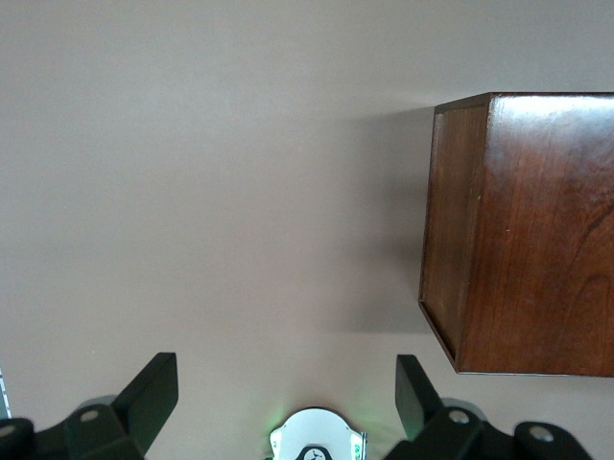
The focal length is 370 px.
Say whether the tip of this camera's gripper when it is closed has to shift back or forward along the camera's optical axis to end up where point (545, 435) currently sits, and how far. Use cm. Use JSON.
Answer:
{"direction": "back", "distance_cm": 7.1}

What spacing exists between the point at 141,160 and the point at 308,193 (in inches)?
11.58

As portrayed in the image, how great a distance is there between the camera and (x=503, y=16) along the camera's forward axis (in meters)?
0.561

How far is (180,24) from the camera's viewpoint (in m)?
0.583

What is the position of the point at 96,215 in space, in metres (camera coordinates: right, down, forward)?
(-0.386, -0.034, 0.667)

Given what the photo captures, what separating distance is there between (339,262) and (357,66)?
0.328 meters

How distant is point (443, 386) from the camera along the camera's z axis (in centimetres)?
72.5

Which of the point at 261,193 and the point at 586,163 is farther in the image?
the point at 261,193

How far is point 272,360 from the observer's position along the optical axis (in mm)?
727

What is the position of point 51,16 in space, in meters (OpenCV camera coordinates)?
(-0.412, -0.347, 0.589)

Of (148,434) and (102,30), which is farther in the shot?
(102,30)

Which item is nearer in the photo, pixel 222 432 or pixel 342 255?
pixel 342 255

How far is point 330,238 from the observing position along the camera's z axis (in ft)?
2.165

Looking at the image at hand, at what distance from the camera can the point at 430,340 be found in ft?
2.298

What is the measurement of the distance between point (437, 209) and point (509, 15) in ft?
1.025

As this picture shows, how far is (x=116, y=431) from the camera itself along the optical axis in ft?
0.327

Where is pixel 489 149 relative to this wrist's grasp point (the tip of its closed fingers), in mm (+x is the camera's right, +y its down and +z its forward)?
(208, -155, 243)

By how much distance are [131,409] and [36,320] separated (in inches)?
31.00

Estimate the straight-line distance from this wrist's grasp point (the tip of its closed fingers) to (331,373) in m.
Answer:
0.605

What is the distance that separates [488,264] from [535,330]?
0.110m

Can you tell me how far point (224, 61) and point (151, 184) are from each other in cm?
24.4

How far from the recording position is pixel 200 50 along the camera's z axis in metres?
0.592

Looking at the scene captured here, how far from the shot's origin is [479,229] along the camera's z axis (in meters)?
0.430

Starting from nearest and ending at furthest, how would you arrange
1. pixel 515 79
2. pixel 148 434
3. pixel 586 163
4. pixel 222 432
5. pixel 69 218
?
pixel 148 434, pixel 586 163, pixel 515 79, pixel 69 218, pixel 222 432

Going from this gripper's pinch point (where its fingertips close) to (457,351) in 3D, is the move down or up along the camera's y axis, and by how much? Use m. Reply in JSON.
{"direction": "down", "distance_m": 0.089}

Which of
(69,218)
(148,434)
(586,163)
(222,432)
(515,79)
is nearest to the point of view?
(148,434)

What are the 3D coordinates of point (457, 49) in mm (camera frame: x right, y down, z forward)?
(229, -288, 575)
